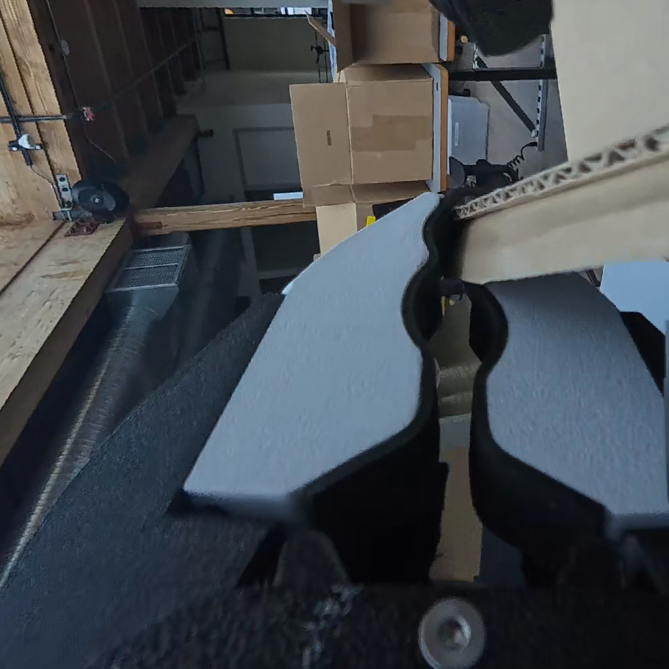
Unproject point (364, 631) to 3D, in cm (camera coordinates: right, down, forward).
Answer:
(0.4, 2.5, 5.3)

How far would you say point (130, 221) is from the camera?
16.985 ft

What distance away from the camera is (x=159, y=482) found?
0.242 feet

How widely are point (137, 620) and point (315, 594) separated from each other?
0.056 ft

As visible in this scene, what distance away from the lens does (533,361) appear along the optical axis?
79mm

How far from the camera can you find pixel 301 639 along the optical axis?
0.177 feet

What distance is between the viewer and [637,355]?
77 millimetres

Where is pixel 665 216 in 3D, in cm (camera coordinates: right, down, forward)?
(4.1, -1.5, 5.9)

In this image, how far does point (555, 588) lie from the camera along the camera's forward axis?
5.5cm

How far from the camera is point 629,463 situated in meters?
0.065

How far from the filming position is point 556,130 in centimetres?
266.2

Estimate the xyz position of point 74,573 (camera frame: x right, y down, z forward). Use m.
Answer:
(-0.024, 0.023, 0.067)

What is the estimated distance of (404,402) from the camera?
0.077 metres

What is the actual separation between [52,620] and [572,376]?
0.211 feet
